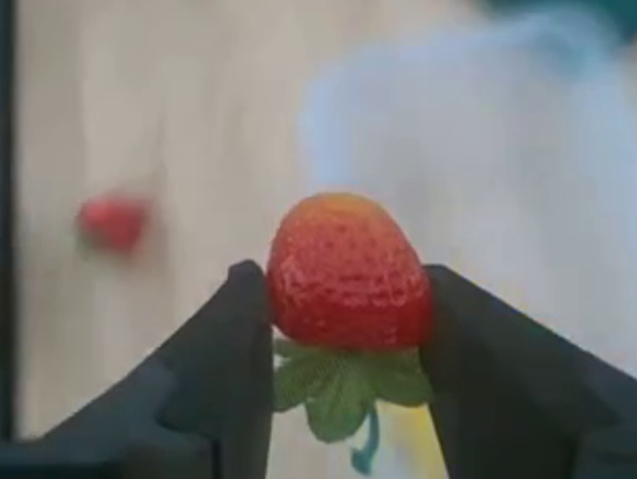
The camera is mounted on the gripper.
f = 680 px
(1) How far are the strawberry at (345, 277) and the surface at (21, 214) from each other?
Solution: About 33.5 cm apart.
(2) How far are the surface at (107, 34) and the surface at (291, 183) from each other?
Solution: About 16.4 cm apart.
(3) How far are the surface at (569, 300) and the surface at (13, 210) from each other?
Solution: About 30.2 cm apart.
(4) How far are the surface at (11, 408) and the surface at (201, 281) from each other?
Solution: About 11.8 cm apart.
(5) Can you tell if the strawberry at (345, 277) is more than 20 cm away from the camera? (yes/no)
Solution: no
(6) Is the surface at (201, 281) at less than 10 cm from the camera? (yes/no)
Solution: no
